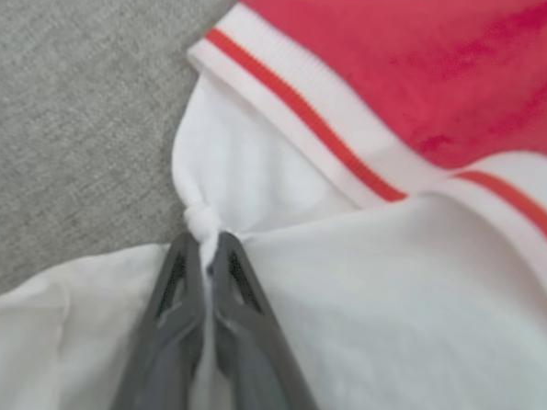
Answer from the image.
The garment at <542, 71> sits 12 centimetres from the camera.
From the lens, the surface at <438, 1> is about 11 centimetres away.
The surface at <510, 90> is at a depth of 11 centimetres.
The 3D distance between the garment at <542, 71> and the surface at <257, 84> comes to 7 centimetres.
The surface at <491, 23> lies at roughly 12 centimetres from the camera.
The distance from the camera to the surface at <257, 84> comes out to 11 centimetres.
